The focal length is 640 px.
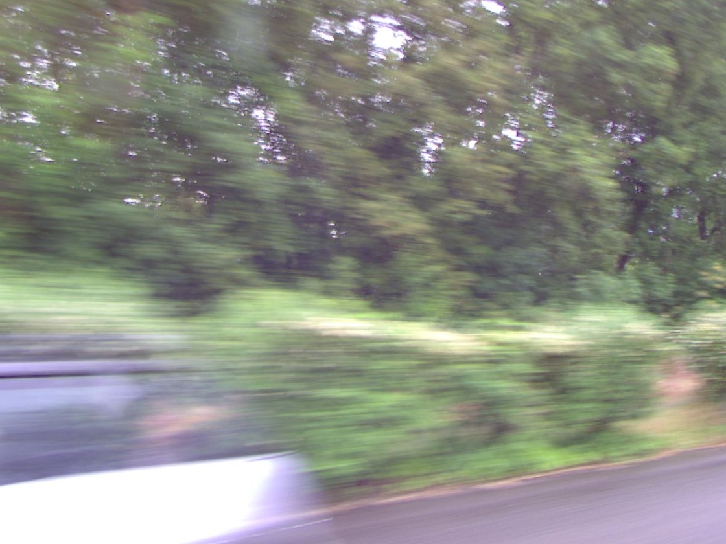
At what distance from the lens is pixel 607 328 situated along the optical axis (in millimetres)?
7856

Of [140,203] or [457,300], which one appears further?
[457,300]

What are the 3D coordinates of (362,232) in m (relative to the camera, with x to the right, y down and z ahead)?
(-0.04, -0.93, 15.88)

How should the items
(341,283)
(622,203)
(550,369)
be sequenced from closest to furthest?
(550,369), (341,283), (622,203)

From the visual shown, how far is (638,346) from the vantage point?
8026 millimetres

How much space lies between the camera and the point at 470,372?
641 cm

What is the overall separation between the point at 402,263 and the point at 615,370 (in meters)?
7.24

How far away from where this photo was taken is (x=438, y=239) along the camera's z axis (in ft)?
59.8

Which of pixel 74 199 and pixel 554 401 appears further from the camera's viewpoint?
pixel 74 199

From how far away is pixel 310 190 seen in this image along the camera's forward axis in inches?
586

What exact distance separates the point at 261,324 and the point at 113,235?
662cm

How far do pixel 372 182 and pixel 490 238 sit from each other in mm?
4998

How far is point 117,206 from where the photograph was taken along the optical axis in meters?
10.3

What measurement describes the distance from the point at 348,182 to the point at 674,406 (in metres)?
9.67

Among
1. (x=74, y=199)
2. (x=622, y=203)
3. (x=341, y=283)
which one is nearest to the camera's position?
(x=74, y=199)

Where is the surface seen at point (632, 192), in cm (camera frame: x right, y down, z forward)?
(1057, -299, 2688)

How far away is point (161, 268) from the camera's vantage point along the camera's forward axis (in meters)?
11.4

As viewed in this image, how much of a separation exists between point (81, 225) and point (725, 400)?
10712mm

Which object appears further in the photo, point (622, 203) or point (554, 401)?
point (622, 203)

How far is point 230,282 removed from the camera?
538 inches

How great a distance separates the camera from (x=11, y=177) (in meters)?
10.6

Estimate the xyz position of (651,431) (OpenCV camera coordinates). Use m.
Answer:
(3.78, 2.03, 8.77)

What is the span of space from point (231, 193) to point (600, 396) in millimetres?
7934
